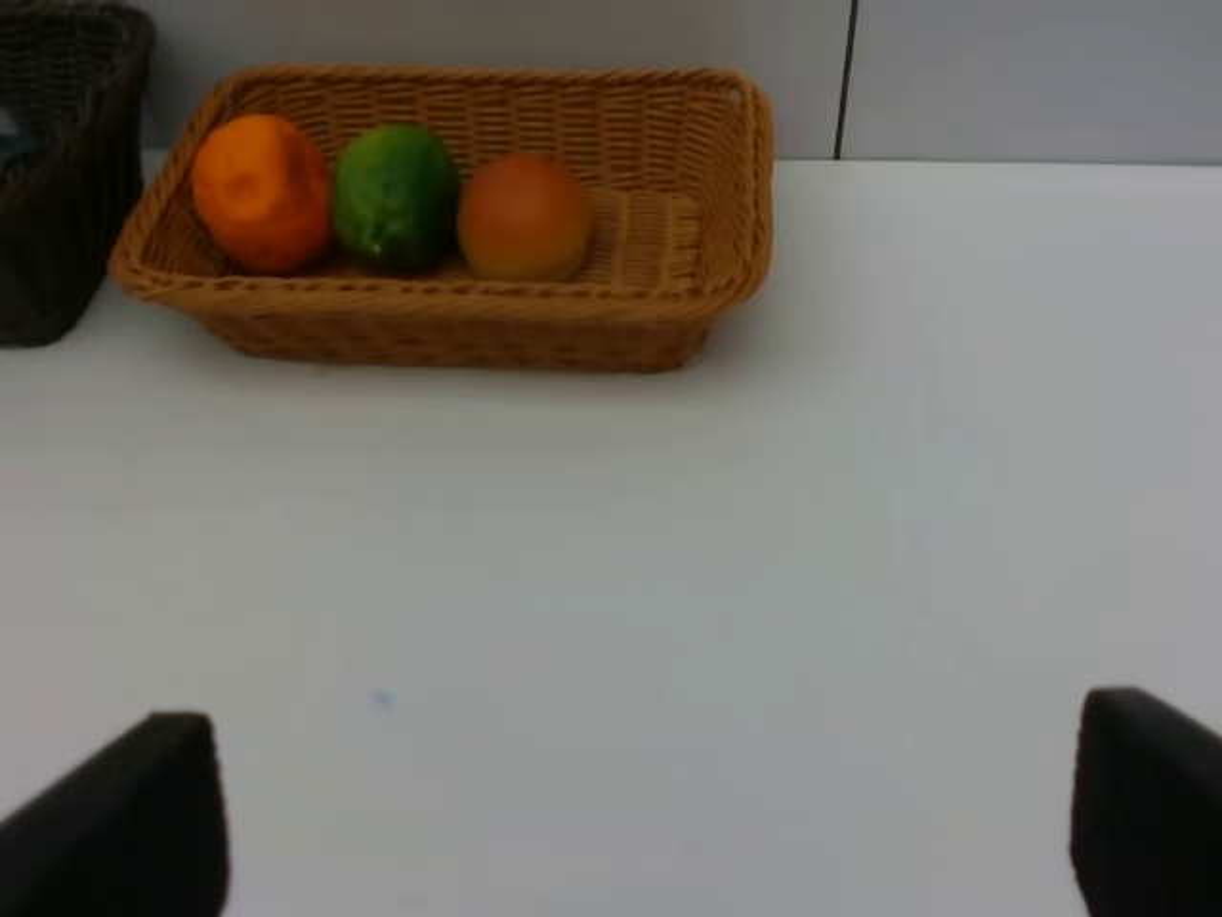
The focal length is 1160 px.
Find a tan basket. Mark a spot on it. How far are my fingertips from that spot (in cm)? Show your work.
Where the fingertips would meet: at (639, 751), depth ~ 12.0 cm
Tan basket: at (480, 335), depth ~ 52.1 cm
Ahead = object depth - fingertip depth = 52.1 - 12.0 = 40.1 cm
Right of the fingertips ~ -6.3 cm
Down from the fingertips ~ -8.6 cm
Straight-line distance = sqrt(ahead**2 + right**2 + down**2) = sqrt(40.1**2 + (-6.3)**2 + (-8.6)**2) = 41.5 cm
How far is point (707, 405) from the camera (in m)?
0.534
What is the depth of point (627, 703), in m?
0.432
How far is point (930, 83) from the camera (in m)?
0.617
